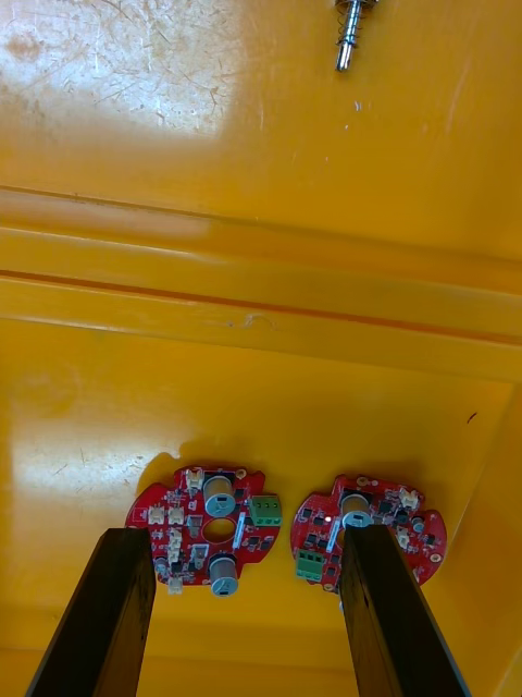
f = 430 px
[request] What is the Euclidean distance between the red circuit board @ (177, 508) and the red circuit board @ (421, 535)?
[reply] ~142 millimetres.
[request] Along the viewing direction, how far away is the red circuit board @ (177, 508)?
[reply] ~240 millimetres.
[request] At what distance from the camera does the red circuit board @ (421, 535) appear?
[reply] ~247 millimetres.
